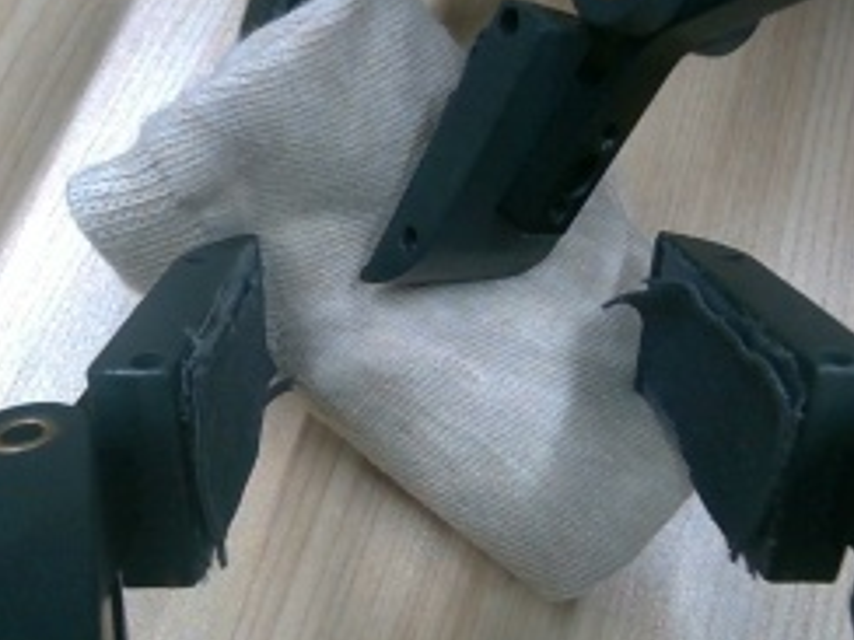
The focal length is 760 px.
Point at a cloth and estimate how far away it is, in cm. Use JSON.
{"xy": [467, 379], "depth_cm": 10.6}
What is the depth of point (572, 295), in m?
0.10
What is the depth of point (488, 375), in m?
0.11
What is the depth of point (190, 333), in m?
0.08
